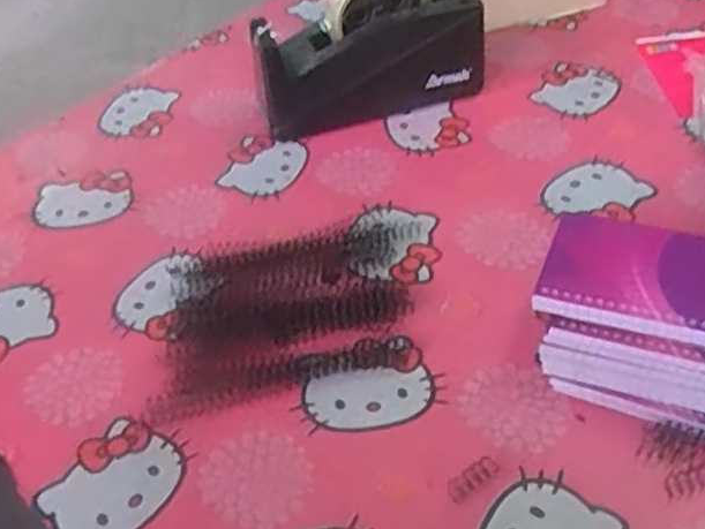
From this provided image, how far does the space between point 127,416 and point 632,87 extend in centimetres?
52.8

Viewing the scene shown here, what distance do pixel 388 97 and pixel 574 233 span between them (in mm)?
281

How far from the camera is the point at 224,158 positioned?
715 millimetres

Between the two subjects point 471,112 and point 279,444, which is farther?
point 471,112

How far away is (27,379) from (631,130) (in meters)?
0.520

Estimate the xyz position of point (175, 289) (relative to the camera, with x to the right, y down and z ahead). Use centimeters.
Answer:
(-12.9, 1.9, 59.4)

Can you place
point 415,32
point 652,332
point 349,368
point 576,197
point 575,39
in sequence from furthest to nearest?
point 575,39 > point 415,32 > point 576,197 > point 349,368 > point 652,332

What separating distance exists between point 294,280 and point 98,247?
0.566 feet

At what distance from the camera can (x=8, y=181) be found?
722 millimetres

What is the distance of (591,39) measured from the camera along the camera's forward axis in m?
0.807

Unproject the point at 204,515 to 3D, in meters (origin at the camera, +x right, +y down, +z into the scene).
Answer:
(-0.084, 0.143, 0.463)

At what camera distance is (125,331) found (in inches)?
22.61

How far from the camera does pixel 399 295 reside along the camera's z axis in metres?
0.571

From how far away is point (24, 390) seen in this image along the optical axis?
0.542 meters

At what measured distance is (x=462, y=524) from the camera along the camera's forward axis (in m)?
0.441

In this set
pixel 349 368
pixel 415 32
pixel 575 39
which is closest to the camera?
pixel 349 368

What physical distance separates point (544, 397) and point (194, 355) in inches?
9.12

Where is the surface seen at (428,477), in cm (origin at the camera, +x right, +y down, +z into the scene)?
(4.4, 12.3, 46.2)

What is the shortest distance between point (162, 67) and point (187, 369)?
414 millimetres

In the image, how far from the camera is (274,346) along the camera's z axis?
540mm

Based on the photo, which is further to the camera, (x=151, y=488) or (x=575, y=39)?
(x=575, y=39)

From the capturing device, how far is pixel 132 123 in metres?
0.781

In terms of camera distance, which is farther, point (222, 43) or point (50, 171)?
point (222, 43)
